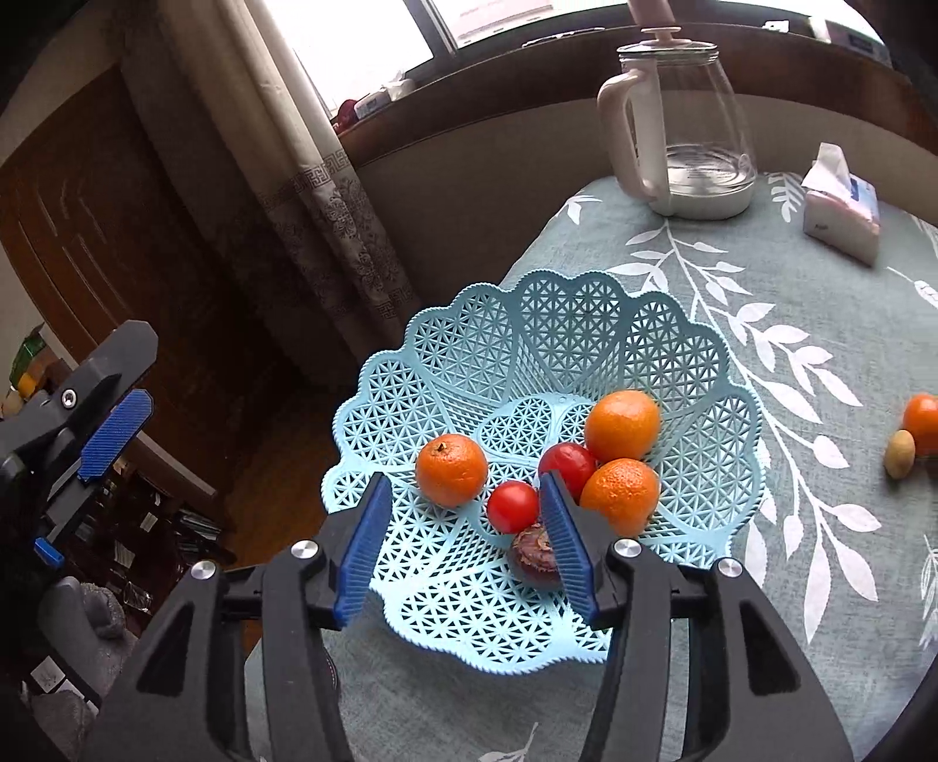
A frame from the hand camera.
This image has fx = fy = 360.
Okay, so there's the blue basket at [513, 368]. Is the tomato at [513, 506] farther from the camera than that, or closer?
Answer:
closer
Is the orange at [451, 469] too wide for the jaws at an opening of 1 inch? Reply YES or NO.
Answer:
YES
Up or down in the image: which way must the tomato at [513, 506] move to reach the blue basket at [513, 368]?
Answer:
up
